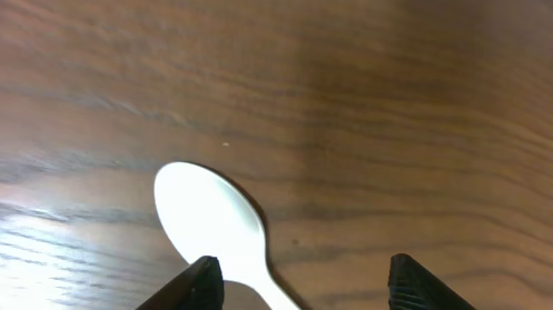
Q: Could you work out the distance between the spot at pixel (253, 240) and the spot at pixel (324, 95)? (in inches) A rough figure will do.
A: 3 inches
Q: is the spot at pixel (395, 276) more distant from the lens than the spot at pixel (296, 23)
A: No
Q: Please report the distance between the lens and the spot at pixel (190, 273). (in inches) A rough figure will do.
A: 3 inches
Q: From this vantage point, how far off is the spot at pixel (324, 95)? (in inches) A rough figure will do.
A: 7 inches
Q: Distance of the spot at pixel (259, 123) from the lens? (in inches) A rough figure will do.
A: 7 inches
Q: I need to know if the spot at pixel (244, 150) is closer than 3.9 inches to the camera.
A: No
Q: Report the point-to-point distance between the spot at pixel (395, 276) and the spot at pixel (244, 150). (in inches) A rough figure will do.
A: 4 inches
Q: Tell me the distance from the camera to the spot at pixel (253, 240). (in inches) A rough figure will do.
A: 7 inches
